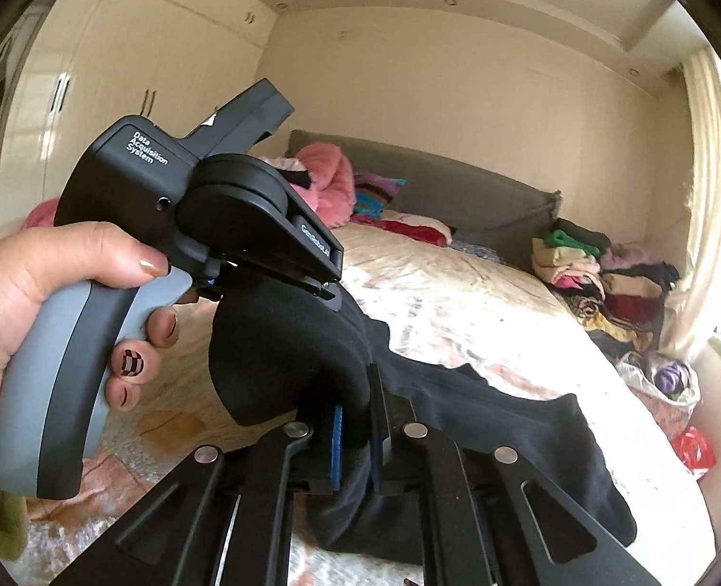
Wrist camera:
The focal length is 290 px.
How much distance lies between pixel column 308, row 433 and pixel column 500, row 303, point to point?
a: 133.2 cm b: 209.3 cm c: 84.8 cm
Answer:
c: 84.8 cm
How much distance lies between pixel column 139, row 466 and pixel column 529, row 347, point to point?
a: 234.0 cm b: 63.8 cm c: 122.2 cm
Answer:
b: 63.8 cm
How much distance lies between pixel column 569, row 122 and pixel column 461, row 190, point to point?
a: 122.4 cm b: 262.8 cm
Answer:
a: 122.4 cm
